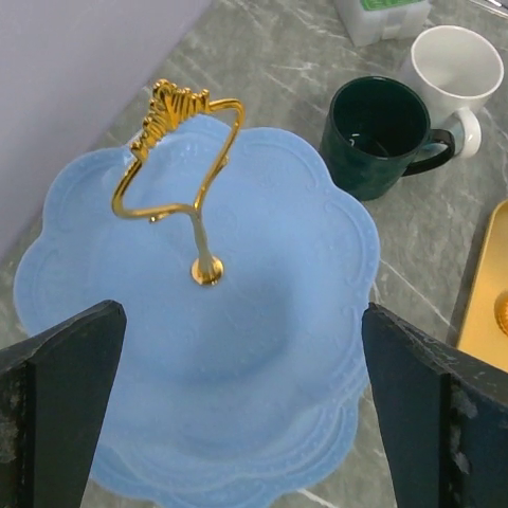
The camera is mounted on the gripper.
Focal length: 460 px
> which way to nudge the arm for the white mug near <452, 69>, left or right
To center on the white mug near <452, 69>, the arm must translate right.
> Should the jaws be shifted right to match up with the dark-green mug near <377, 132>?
Yes
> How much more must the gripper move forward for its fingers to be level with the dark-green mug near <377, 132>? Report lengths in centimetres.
The fingertips would draw even with the dark-green mug near <377, 132> after a forward move of 30 centimetres.
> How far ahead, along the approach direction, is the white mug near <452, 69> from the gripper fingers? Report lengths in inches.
The forward distance from the fingertips along the tool axis to the white mug near <452, 69> is 14 inches.
